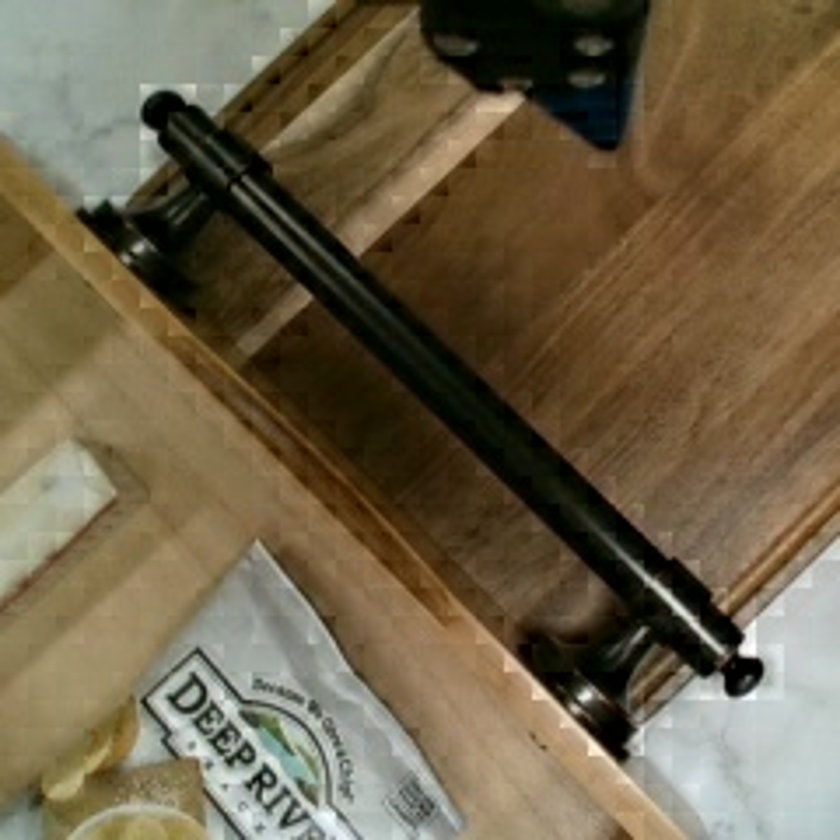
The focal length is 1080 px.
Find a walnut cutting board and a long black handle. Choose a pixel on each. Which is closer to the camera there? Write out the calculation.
Walnut cutting board: at (743, 295), depth ≈ 45.3 cm
Long black handle: at (229, 169), depth ≈ 38.8 cm
Depths: 38.8 < 45.3
Closer: long black handle
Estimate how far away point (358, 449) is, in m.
0.448
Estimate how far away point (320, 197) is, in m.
0.465
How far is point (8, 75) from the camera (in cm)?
48.3
